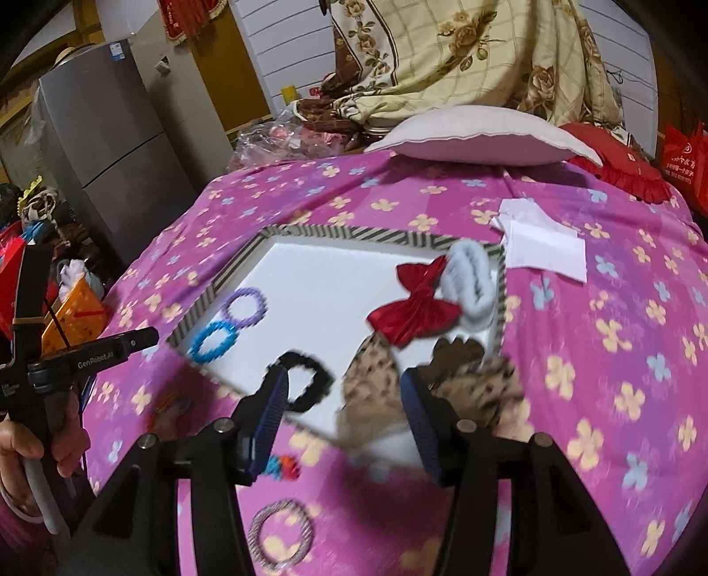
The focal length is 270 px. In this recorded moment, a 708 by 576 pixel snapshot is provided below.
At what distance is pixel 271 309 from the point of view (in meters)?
0.315

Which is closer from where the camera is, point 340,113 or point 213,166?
point 340,113

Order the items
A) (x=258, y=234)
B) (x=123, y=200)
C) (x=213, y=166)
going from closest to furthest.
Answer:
(x=258, y=234), (x=123, y=200), (x=213, y=166)

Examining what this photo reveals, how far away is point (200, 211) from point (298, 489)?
711mm

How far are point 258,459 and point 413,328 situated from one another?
0.183 metres

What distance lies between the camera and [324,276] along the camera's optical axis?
328mm

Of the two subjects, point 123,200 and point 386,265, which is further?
point 123,200

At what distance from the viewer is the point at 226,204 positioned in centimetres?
61.9

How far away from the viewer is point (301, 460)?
192 mm

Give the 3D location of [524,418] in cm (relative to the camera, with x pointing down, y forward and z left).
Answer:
(8.9, 16.0, -14.1)

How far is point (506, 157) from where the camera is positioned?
1.200ft

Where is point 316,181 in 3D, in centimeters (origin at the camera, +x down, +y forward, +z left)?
(-27.0, 56.2, 5.6)

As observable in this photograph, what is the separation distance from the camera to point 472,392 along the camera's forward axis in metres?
0.130

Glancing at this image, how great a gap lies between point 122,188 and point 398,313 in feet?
4.457

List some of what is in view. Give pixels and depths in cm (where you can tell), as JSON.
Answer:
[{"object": "black scrunchie", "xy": [310, 379], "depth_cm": 23.9}, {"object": "red bow", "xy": [416, 305], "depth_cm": 23.8}, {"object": "purple bead bracelet", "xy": [244, 305]}, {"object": "pillow", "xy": [478, 136], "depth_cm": 33.0}, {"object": "white floor", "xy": [327, 284], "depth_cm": 31.9}, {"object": "grey patterned ring", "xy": [281, 537]}]

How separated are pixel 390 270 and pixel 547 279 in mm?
181

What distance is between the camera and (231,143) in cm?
123.2

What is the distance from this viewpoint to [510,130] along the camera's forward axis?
11.95 inches
